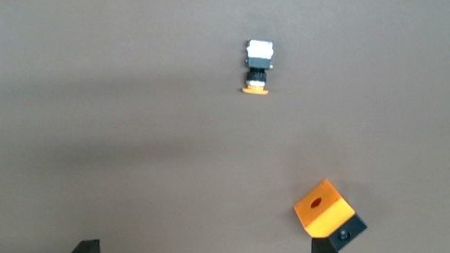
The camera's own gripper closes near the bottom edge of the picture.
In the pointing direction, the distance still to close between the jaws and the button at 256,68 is 15 inches.
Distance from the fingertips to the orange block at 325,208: 16 inches.
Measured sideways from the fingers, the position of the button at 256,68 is 2 inches to the right.
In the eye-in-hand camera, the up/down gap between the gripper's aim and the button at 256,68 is 3 inches up.
